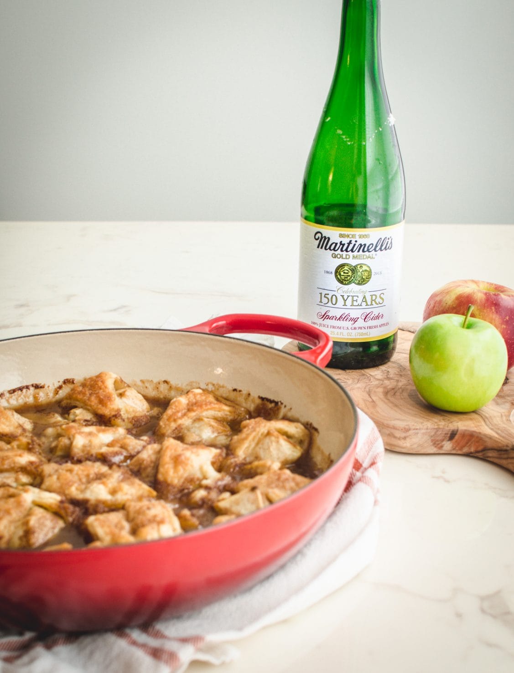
In this image, which is closer: the golden brown pastry at (95, 484) or the green apple at (457, 362)? Reply in plain English.
The golden brown pastry.
what length is the golden brown pastry at (95, 484)
[cm] Reply in plain English.
That's around 7.3 cm.
In the real world, how wide is the green apple at (457, 362) in cm? Reply in plain English.
Something like 7.9 cm.
Please work out how wide the bottle label is. [cm] Reply in plain English.
Around 8.7 cm, I'd say.
